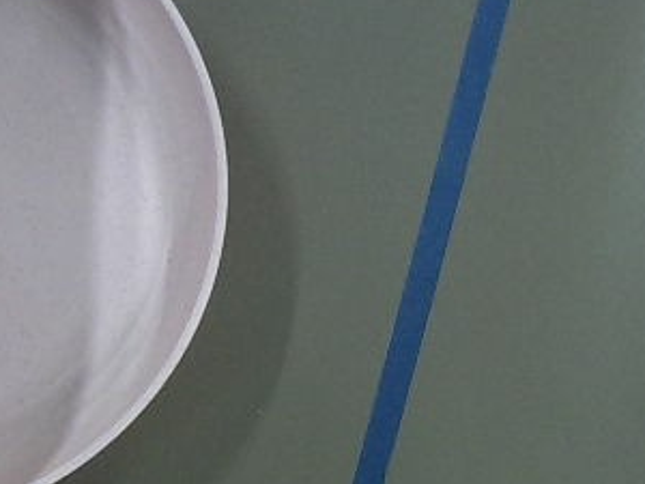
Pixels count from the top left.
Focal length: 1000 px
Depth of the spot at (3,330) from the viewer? 31.4 cm
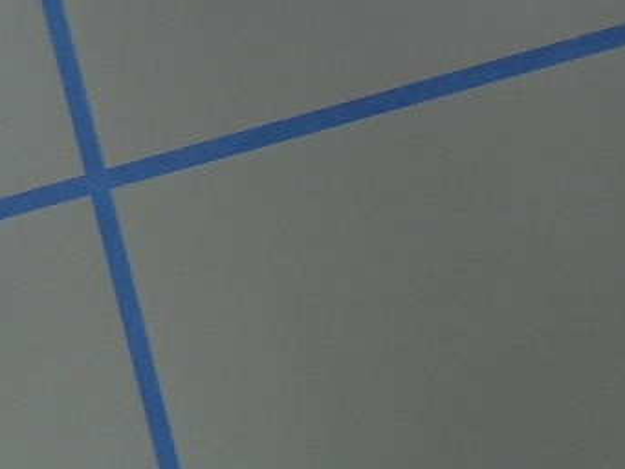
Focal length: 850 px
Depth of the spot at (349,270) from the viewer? 40.6 cm
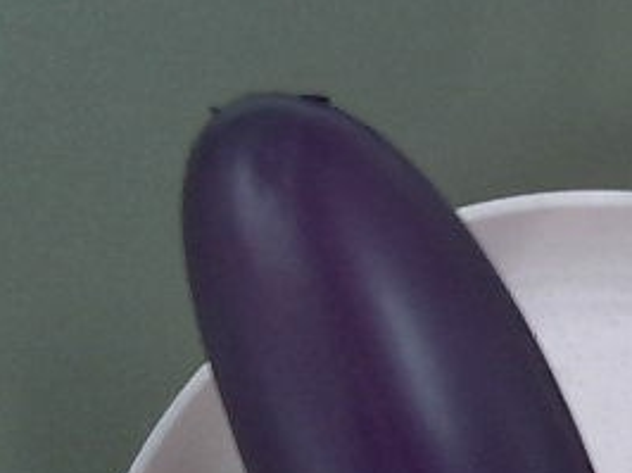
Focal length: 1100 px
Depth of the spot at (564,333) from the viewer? 21.7 cm
